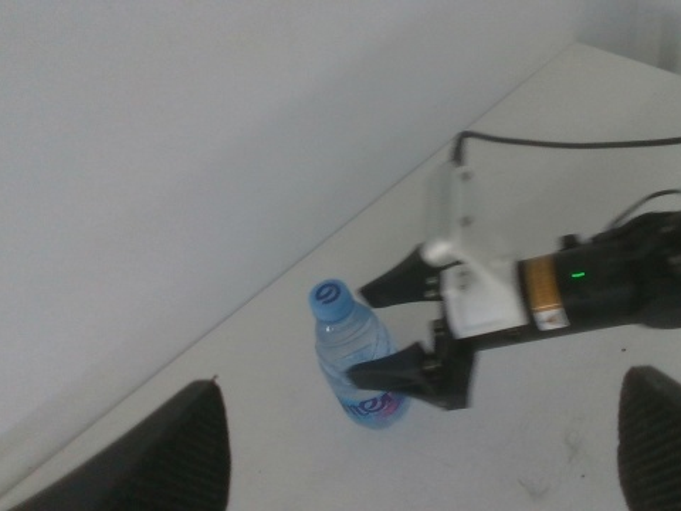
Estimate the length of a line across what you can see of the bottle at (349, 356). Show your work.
Actual span: about 6.0 cm
Edges: (322, 371), (390, 336)
Span in the image = sqrt((390 - 322)^2 + (371 - 336)^2) = 76 px
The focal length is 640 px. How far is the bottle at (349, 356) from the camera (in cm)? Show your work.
Depth = focal length * actual span / span in the image = 640 * 6.0 / 76 = 50.5 cm
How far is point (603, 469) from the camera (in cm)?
51.5
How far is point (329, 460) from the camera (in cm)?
58.0
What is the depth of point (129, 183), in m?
0.564
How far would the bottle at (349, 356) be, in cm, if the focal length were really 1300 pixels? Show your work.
Depth = focal length * actual span / span in the image = 1300 * 6.0 / 76 = 102.6 cm
